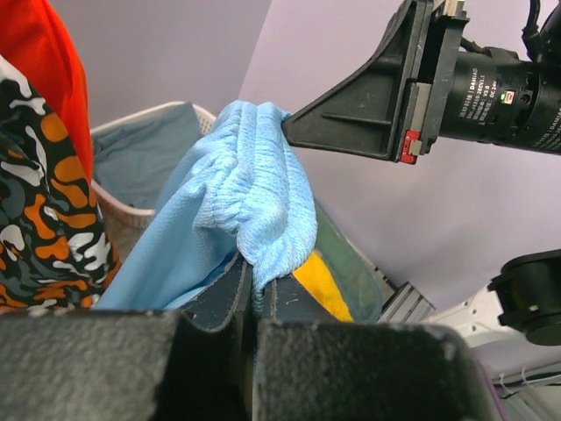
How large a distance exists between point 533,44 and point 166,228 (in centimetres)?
24.1

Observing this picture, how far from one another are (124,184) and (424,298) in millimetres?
760

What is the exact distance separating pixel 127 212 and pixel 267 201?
21.42 inches

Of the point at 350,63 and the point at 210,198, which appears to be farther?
the point at 350,63

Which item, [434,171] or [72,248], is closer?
[72,248]

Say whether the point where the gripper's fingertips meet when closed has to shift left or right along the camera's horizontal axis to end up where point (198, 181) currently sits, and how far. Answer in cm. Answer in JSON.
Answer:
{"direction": "left", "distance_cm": 2.9}

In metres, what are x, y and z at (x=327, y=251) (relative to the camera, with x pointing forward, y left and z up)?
(0.799, -0.112, -0.090)

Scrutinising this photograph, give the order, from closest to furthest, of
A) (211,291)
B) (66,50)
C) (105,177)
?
(211,291) < (66,50) < (105,177)

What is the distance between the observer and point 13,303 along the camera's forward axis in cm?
44.0

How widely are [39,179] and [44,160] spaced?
0.025 meters

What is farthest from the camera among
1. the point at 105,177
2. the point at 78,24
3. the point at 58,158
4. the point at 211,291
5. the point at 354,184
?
the point at 354,184

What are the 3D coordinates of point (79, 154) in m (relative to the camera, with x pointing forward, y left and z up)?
(0.422, 0.248, 0.072)

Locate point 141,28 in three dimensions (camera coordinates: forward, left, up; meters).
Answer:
(0.663, 0.269, 0.359)

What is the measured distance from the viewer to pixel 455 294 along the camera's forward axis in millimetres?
803

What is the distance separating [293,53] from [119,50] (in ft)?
1.323

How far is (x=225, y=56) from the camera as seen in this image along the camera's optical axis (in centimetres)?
87.2

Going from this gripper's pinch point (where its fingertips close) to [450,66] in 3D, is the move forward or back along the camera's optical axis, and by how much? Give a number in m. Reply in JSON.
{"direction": "forward", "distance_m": 0.053}

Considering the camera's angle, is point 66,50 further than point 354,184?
No

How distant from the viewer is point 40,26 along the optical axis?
32.3cm

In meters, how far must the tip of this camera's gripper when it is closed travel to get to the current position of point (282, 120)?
0.130

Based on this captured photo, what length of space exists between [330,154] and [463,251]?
0.385m

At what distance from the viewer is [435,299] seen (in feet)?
2.767

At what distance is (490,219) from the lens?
0.691 m

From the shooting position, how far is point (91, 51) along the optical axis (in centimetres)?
62.7

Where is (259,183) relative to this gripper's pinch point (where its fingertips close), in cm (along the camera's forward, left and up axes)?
(0.3, 0.3, 3.0)

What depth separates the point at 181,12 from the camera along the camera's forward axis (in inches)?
27.37

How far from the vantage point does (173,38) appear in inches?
28.56
